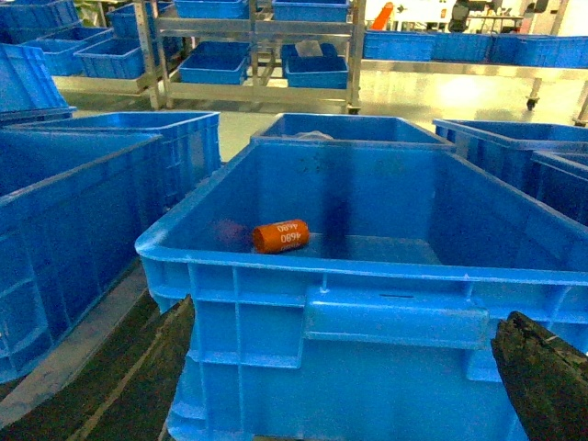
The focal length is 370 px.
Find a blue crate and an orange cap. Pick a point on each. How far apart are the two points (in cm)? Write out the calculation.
Blue crate: at (425, 248), depth ≈ 61.9 cm
Orange cap: at (282, 236), depth ≈ 56.8 cm
Difference in the image plane ≈ 23.9 cm
Depth difference = 61.9 - 56.8 = 5.1 cm
Total distance = sqrt(difference in the image plane^2 + depth difference^2) = sqrt(23.9^2 + 5.1^2) = 24.4 cm
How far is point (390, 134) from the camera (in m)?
1.032
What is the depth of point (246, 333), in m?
0.235
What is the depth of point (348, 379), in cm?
24.2
